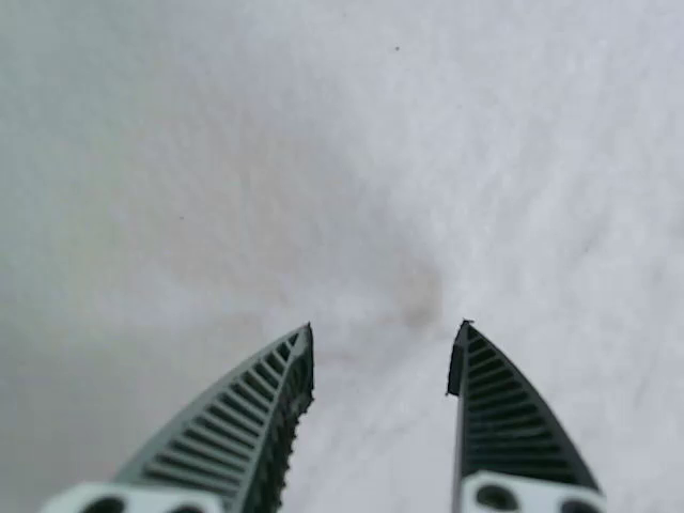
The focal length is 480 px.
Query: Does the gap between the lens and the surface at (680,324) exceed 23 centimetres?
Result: No
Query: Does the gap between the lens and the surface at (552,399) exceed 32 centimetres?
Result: No
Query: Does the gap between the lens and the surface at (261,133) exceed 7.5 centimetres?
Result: Yes
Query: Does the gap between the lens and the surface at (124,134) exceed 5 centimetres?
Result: Yes
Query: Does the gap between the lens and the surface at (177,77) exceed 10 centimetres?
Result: Yes
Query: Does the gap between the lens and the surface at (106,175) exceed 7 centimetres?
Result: Yes
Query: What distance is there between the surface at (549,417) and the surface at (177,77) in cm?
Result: 11.5 centimetres
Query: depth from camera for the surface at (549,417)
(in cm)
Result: 9.0 centimetres
